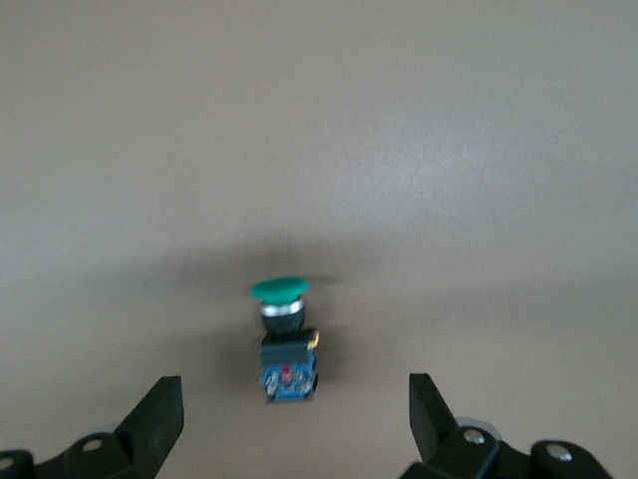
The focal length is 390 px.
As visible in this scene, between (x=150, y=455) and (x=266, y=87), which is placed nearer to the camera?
(x=150, y=455)

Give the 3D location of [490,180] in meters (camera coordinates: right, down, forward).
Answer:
(0.117, -0.042, 0.265)

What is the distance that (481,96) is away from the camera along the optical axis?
0.261 metres

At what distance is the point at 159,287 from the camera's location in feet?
0.937

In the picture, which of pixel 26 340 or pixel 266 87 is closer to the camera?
pixel 266 87

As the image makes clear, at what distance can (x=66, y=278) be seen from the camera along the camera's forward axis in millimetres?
290

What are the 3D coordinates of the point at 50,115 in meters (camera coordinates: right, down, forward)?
(-0.200, -0.093, 0.282)

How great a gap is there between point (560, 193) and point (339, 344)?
18.6 cm

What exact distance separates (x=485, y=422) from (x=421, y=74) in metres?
0.250

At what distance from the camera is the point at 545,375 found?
0.271 meters

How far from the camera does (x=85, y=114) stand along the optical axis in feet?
0.920

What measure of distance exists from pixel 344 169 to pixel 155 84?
0.149 metres

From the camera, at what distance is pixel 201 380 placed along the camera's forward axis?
289 mm

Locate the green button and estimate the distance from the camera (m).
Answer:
(284, 339), 0.261 m

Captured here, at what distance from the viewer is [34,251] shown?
0.290m

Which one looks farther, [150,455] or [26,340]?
[26,340]

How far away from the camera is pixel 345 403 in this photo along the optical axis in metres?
0.283

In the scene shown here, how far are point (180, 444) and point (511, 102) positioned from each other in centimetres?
34.6
